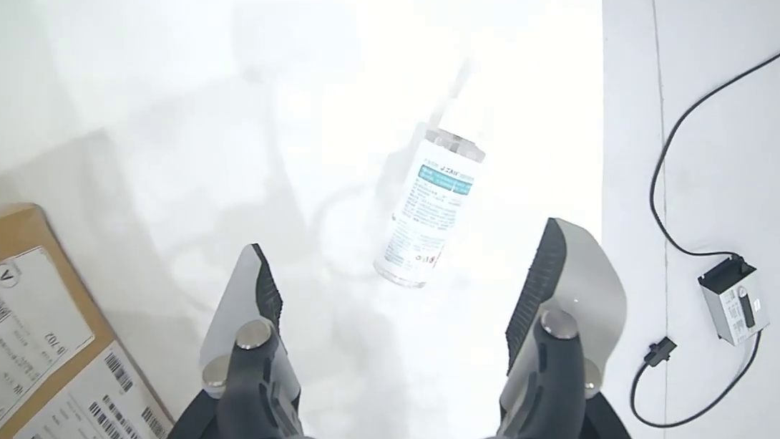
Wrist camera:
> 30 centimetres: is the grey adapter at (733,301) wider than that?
No
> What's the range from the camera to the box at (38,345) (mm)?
Roughly 196 millimetres.
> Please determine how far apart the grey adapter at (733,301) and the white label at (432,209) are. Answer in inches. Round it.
About 47 inches apart.
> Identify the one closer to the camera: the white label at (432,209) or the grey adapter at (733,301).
The white label, by the look of it.
